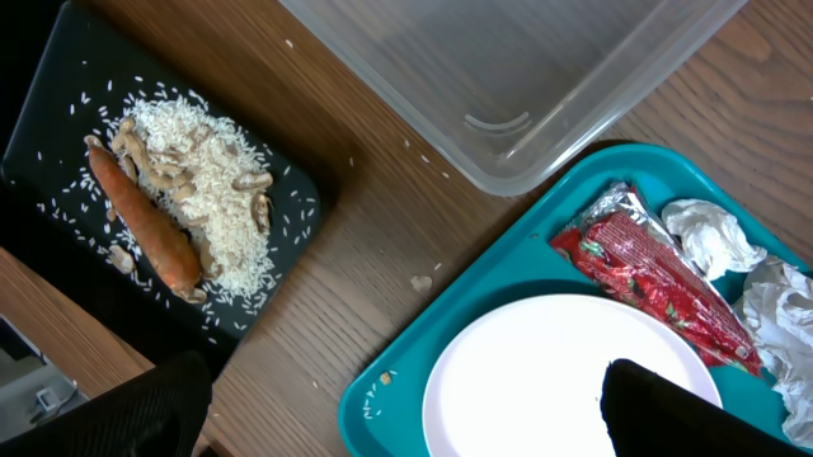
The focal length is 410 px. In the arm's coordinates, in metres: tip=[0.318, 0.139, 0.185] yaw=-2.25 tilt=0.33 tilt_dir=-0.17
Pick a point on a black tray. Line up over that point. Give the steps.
Black tray: at (92, 59)
Going straight down, the gripper lands at: (453, 233)
Offset right in the image ≈ -0.267 m
Offset up in the image ≈ 0.122 m
Image right, in the arm's axes = (cos(yaw), sin(yaw)) = (cos(-2.25), sin(-2.25)) = (-0.628, -0.778)
Image up, in the arm's axes = (-sin(yaw), cos(yaw)) = (0.778, -0.628)
Move = offset right · image right + offset up · image up = -0.267 · (-0.628, -0.778) + 0.122 · (0.778, -0.628) = (0.263, 0.131) m
New position = tip + move = (0.318, 0.139) + (0.263, 0.131) = (0.581, 0.270) m
Distance to move = √(0.263² + 0.131²) = 0.294 m
Already lined up (within 0.02 m)? 0.294 ≥ 0.02, so no
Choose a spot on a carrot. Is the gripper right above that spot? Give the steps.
Carrot: at (161, 240)
Going straight down, the gripper lands at: (453, 233)
Offset right in the image ≈ -0.202 m
Offset up in the image ≈ -0.008 m
Image right, in the arm's axes = (cos(yaw), sin(yaw)) = (cos(-2.25), sin(-2.25)) = (-0.628, -0.778)
Image up, in the arm's axes = (-sin(yaw), cos(yaw)) = (0.778, -0.628)
Move = offset right · image right + offset up · image up = -0.202 · (-0.628, -0.778) + (-0.008) · (0.778, -0.628) = (0.121, 0.162) m
New position = tip + move = (0.318, 0.139) + (0.121, 0.162) = (0.439, 0.301) m
Distance to move = √(0.121² + 0.162²) = 0.202 m
Lined up (within 0.02 m)? 0.202 ≥ 0.02, so no
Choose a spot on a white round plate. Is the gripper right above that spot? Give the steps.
White round plate: at (512, 397)
Going straight down, the gripper lands at: (453, 233)
Offset right in the image ≈ 0.045 m
Offset up in the image ≈ -0.114 m
Image right, in the arm's axes = (cos(yaw), sin(yaw)) = (cos(-2.25), sin(-2.25)) = (-0.628, -0.778)
Image up, in the arm's axes = (-sin(yaw), cos(yaw)) = (0.778, -0.628)
Move = offset right · image right + offset up · image up = 0.045 · (-0.628, -0.778) + (-0.114) · (0.778, -0.628) = (-0.117, 0.037) m
New position = tip + move = (0.318, 0.139) + (-0.117, 0.037) = (0.201, 0.176) m
Distance to move = √((-0.117)² + 0.037²) = 0.123 m
Lined up (within 0.02 m)? 0.123 ≥ 0.02, so no
